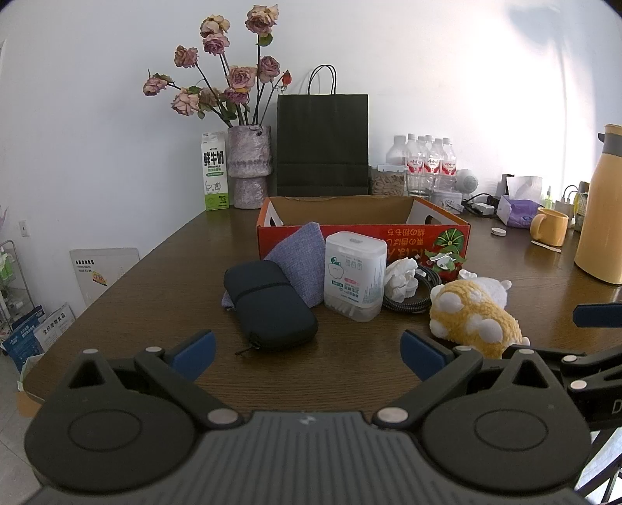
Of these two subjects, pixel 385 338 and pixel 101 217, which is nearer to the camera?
pixel 385 338

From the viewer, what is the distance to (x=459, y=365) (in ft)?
0.263

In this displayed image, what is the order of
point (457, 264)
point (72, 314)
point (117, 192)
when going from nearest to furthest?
point (457, 264), point (117, 192), point (72, 314)

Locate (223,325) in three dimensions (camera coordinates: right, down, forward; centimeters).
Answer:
(-9.4, 7.2, 30.5)

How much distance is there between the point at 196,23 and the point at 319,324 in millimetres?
1014

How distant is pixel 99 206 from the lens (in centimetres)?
92.3

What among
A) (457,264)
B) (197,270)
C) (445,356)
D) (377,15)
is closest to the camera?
(445,356)

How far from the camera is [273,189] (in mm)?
850

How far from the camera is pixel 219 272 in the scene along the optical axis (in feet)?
1.409

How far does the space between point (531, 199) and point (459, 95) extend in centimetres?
41.4

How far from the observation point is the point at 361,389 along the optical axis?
0.221 metres

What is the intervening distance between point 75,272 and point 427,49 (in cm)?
168.2

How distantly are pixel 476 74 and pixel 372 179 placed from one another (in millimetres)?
574

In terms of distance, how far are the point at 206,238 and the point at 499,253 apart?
0.604 meters

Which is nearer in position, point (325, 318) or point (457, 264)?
point (325, 318)

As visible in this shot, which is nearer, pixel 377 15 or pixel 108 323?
pixel 108 323

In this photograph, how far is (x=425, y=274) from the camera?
1.181ft

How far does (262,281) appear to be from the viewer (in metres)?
0.319

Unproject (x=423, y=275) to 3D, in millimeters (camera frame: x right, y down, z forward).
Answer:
(151, 20, 361)

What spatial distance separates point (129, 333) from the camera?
28.1 cm

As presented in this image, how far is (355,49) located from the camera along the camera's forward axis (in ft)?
2.367

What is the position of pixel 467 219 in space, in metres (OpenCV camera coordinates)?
(0.440, -0.112, 0.714)

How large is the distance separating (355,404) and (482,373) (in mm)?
150
